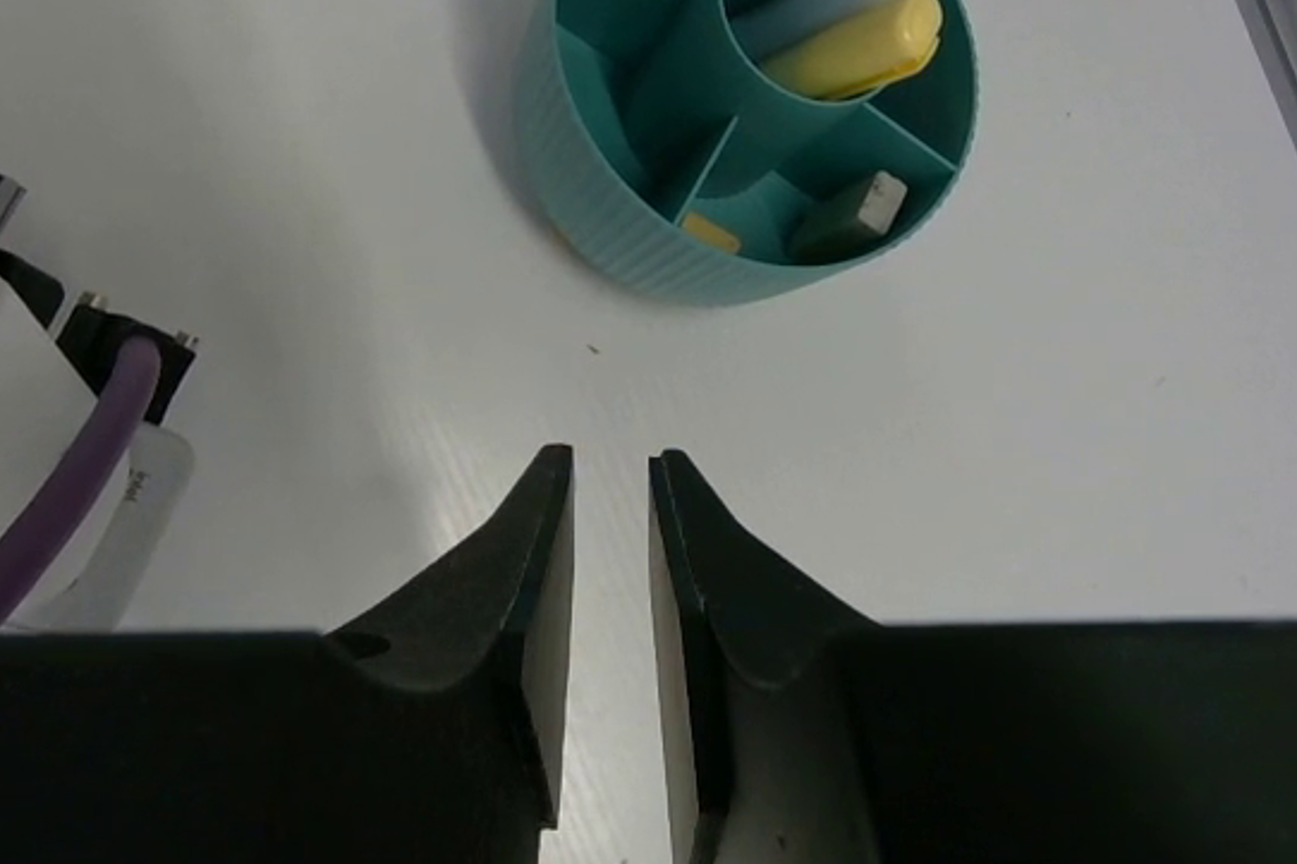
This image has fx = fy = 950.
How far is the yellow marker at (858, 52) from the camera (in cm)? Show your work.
True size ≈ 2.2 cm
Endpoints: (844, 21), (874, 88)
Size in the image = √((874 - 844)² + (88 - 21)²) = 73 px
Depth = focal length × true size / size in the image = 950 × 2.2 / 73 = 28.6 cm
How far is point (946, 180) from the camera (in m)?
0.31
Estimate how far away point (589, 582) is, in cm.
34.6
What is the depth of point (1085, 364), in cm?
43.0
